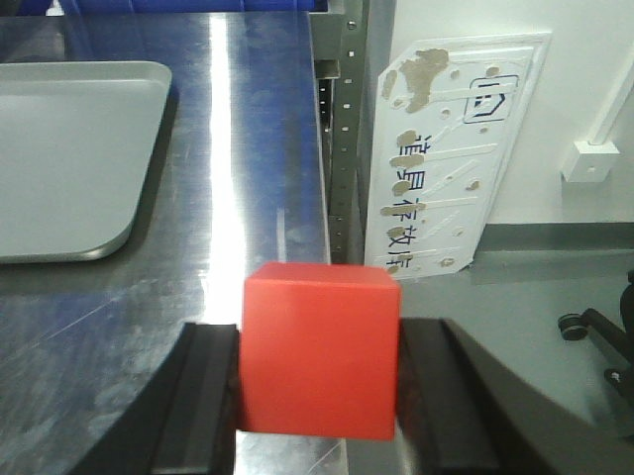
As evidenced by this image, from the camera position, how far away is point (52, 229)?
0.36 metres

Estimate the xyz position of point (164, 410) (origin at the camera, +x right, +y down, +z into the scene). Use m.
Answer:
(-0.026, 0.033, 0.084)

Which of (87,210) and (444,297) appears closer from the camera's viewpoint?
(87,210)

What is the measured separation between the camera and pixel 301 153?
414mm

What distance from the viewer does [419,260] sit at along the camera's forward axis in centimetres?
124.3

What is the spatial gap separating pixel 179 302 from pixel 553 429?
272 millimetres

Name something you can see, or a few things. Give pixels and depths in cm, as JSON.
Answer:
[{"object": "red block", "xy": [319, 348], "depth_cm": 10.4}, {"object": "white signboard", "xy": [446, 159], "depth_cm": 103.0}]

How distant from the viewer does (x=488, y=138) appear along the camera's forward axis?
3.315ft

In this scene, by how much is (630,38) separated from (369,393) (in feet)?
3.43

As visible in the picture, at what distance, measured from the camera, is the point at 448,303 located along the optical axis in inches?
49.39

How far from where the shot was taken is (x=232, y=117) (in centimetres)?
45.1

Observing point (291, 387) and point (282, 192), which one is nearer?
point (291, 387)

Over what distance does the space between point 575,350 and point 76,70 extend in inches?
45.84

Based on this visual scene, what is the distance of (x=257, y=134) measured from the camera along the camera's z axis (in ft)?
1.42

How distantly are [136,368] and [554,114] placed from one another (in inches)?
38.62

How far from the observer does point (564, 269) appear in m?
1.30

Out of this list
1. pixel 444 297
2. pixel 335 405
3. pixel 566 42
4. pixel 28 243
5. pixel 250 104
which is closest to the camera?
pixel 335 405

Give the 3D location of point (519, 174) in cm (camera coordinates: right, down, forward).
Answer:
(46.4, -10.3, 111.9)
